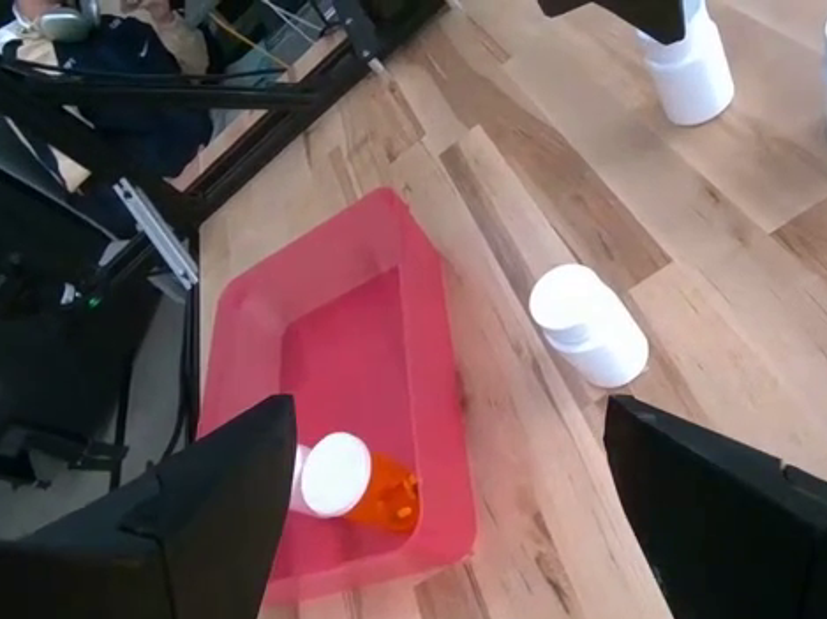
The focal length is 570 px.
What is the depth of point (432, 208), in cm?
47.7
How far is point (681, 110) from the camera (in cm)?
35.1
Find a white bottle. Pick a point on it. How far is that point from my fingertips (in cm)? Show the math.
Where the fingertips would meet: pixel (460, 416), depth: about 10.9 cm
White bottle: pixel (577, 309), depth: about 26.6 cm
Forward = object depth - fingertip depth = 26.6 - 10.9 = 15.7 cm
Right of the fingertips: about 6.9 cm
Down from the fingertips: about -2.3 cm
Distance = sqrt(forward^2 + right^2 + down^2) = sqrt(15.7^2 + 6.9^2 + (-2.3)^2) = 17.3 cm
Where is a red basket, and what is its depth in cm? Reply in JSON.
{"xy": [330, 320], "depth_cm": 48.8}
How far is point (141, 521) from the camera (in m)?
0.061
